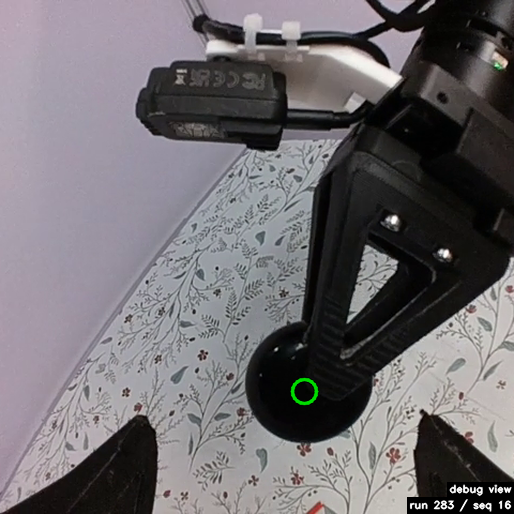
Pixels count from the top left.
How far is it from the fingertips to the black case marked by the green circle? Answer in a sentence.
The distance from the fingertips to the black case marked by the green circle is 0.030 metres.

